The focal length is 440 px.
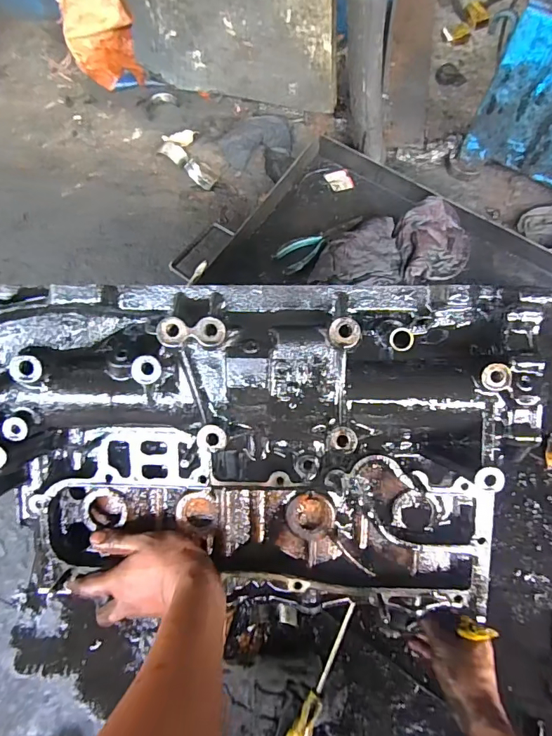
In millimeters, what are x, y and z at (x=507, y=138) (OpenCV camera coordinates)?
(414, -412, 789)

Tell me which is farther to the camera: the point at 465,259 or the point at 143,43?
the point at 143,43

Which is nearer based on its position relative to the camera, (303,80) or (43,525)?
(43,525)

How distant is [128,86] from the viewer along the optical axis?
988 mm

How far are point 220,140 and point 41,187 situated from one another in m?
0.374

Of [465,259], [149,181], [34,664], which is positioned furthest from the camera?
[149,181]

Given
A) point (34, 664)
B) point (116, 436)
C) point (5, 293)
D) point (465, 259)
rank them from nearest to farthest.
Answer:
point (5, 293)
point (116, 436)
point (34, 664)
point (465, 259)

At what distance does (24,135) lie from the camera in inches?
36.99

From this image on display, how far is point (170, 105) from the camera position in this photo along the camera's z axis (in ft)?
3.111

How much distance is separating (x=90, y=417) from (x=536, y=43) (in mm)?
799

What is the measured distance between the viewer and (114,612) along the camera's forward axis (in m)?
0.437

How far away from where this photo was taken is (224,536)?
45.7 cm

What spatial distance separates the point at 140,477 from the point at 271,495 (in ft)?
0.434

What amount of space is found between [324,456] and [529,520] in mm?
431

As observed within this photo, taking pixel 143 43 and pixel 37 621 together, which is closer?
pixel 37 621

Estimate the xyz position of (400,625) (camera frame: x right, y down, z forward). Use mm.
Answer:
(170, 351, 614)

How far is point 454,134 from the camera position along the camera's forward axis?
89.7cm

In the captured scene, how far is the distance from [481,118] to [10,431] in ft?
2.906

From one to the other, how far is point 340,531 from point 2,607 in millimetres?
542

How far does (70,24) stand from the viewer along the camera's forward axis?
96.0cm

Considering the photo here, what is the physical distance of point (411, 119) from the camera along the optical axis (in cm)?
91.6

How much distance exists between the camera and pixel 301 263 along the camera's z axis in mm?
797

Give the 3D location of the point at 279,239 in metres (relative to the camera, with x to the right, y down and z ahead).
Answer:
(0.005, -0.241, 0.826)
